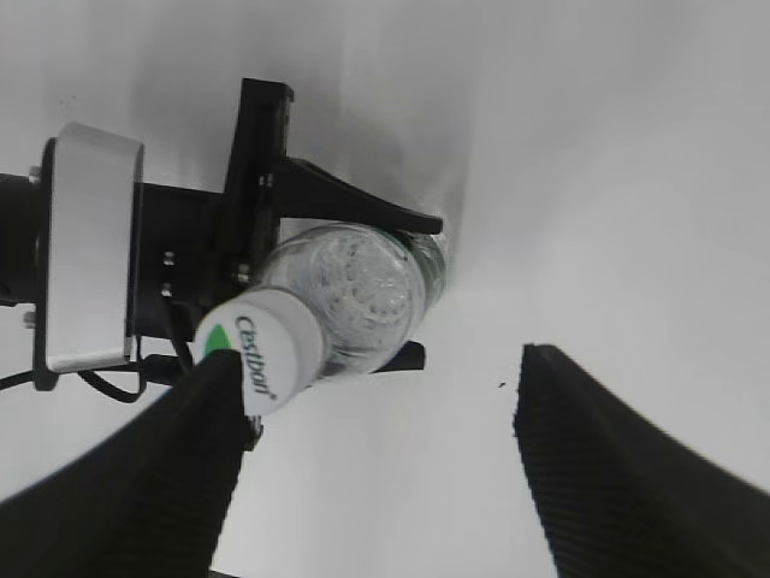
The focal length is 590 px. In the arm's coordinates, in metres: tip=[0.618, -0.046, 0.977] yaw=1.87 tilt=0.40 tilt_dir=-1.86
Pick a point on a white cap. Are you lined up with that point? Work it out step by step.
White cap: pixel (266, 324)
Where the gripper would land: (499, 241)
Offset right in the image: about -0.040 m
Offset up in the image: about 0.004 m
Image right, in the arm's axes = (cos(yaw), sin(yaw)) = (cos(1.87), sin(1.87)) = (-0.295, 0.956)
Image up, in the arm's axes = (-sin(yaw), cos(yaw)) = (-0.956, -0.295)
Move = offset right * image right + offset up * image up = -0.040 * (-0.295, 0.956) + 0.004 * (-0.956, -0.295) = (0.008, -0.039) m
Target = tip + move = (0.618, -0.046) + (0.008, -0.039) = (0.626, -0.085) m
Length of the move = sqrt(0.008^2 + (-0.039)^2) = 0.040 m
Lined up (within 0.02 m)? 0.040 >= 0.02, so no
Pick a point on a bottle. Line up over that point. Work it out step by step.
Bottle: pixel (343, 292)
Where the gripper would land: (499, 241)
Offset right in the image: about -0.044 m
Offset up in the image: about -0.004 m
Image right, in the arm's axes = (cos(yaw), sin(yaw)) = (cos(1.87), sin(1.87)) = (-0.295, 0.956)
Image up, in the arm's axes = (-sin(yaw), cos(yaw)) = (-0.956, -0.295)
Move = offset right * image right + offset up * image up = -0.044 * (-0.295, 0.956) + (-0.004) * (-0.956, -0.295) = (0.017, -0.041) m
Target = tip + move = (0.618, -0.046) + (0.017, -0.041) = (0.635, -0.087) m
Length of the move = sqrt(0.017^2 + (-0.041)^2) = 0.044 m
Already lined up (within 0.02 m)? 0.044 >= 0.02, so no
